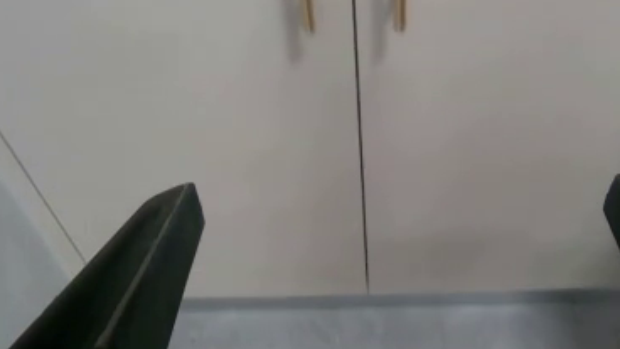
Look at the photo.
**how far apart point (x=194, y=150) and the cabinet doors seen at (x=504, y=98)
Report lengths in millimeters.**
approx 331 millimeters

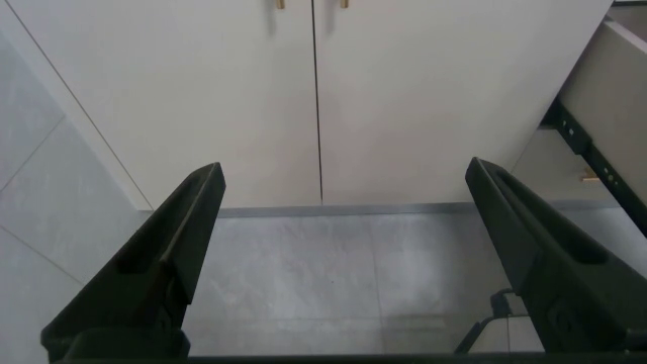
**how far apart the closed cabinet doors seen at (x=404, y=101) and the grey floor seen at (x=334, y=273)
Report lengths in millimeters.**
approx 416 millimeters

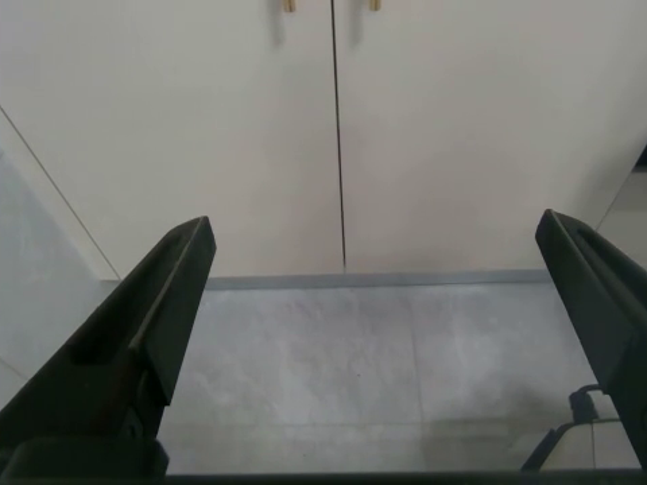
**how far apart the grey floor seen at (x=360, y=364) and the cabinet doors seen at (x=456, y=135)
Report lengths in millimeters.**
approx 416 millimeters

